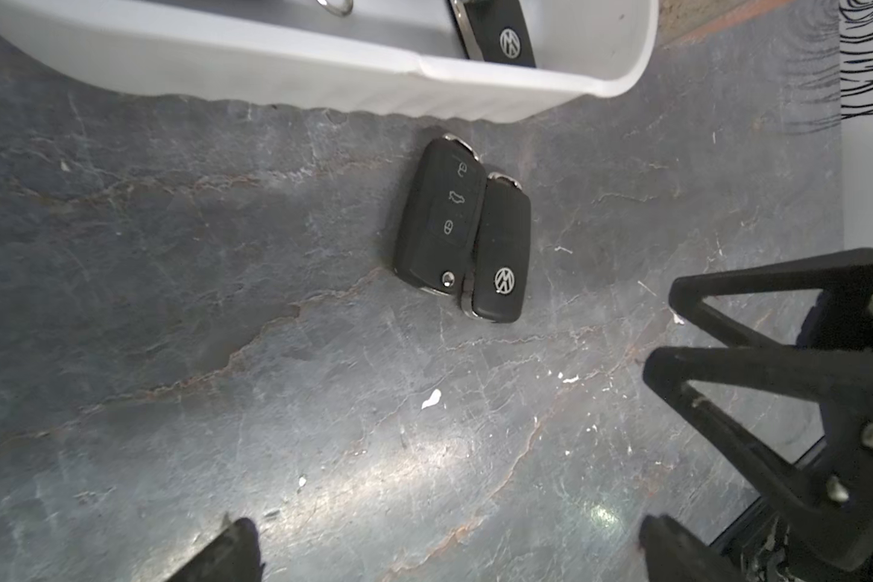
(1) Based on the hand-eye camera, up or down to aim at the black key at 444,202?
Solution: Up
(2) how far do my fingers have to go to hit the white storage box at 131,34, each way
(Unit: inches)
Solution: Left: 2.5 inches, up: 3.8 inches and forward: 1.2 inches
(3) how far sideways is the black key at 444,202 from the tool tip
(Unit: inches)
Solution: Left: 0.1 inches
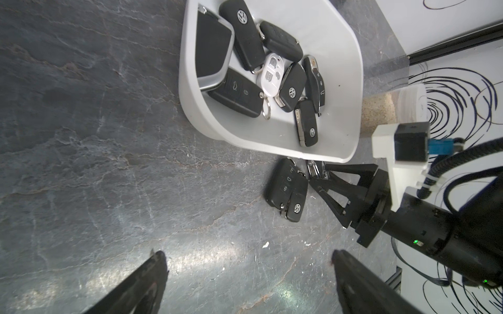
(4) Based on the hand-eye camera, up or down to aim at the white storage box at 311,20?
Solution: Up
(5) how far do my fingers have to go to hit the car key at 292,86, each way
(Unit: inches)
Solution: Right: 2.3 inches, up: 2.4 inches and forward: 7.4 inches
(6) how far sideways is the white storage box at 311,20 from the tool tip
(Unit: inches)
Solution: Right: 3.0 inches
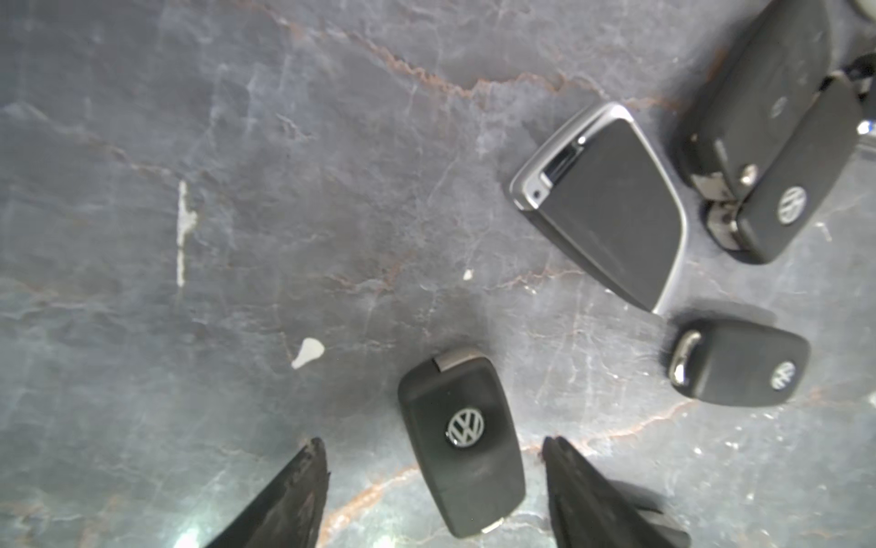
(7) Based on the hand-eye camera, up or down to aim at the black car key at 451,396?
Solution: Up
(8) how far sideways is the black car key at 451,396 from the tool tip
(Unit: inches)
Solution: Right: 0.2 inches
